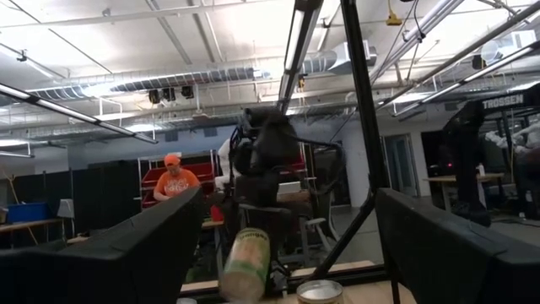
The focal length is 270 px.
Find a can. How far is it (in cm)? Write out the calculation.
Position in the image: (319, 291)
Opposite edges: (296, 292), (342, 292)
Apparent span = 342 − 296 = 46 px
Actual span ≈ 6.4 cm
Depth = focal length × actual span ÷ apparent span = 270 × 6.4 ÷ 46 = 37.6 cm
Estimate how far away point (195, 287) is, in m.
0.816
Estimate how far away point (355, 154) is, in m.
4.865
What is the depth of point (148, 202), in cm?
387.6
